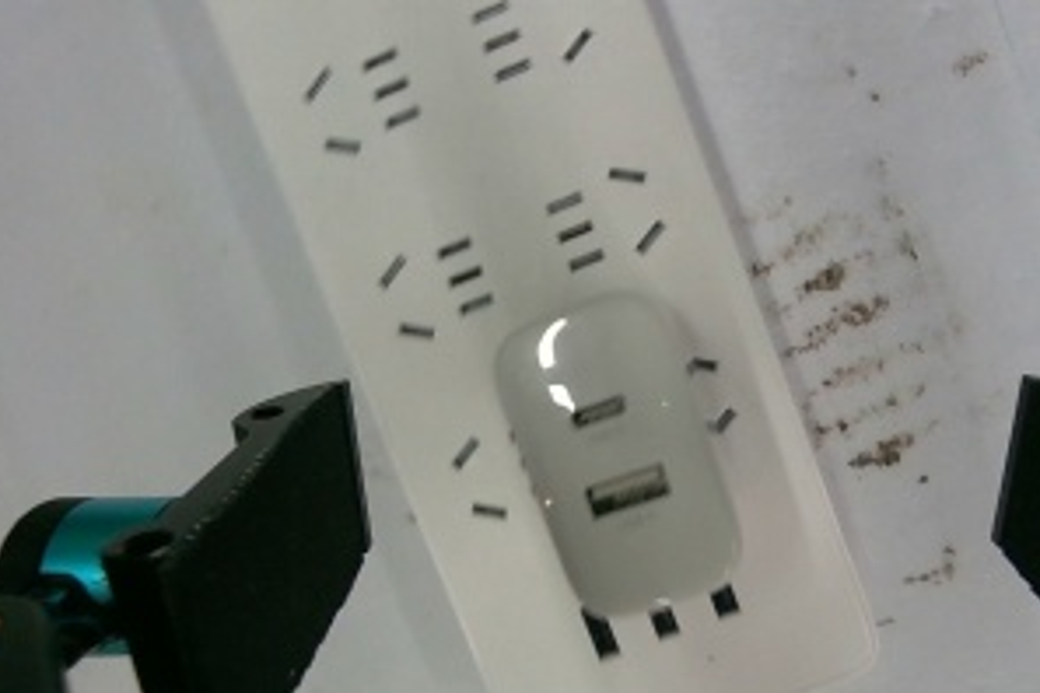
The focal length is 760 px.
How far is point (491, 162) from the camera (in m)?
0.16
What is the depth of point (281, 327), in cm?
19.4
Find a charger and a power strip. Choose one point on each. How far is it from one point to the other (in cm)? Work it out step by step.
Charger: pixel (618, 460), depth: about 16.4 cm
Power strip: pixel (442, 194), depth: about 16.0 cm
Gap in the image plane: about 6.7 cm
Depth gap = 16.4 - 16.0 = 0.4 cm
Total distance = sqrt(gap in the image plane^2 + depth gap^2) = sqrt(6.7^2 + 0.4^2) = 6.7 cm
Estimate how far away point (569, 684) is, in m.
0.17
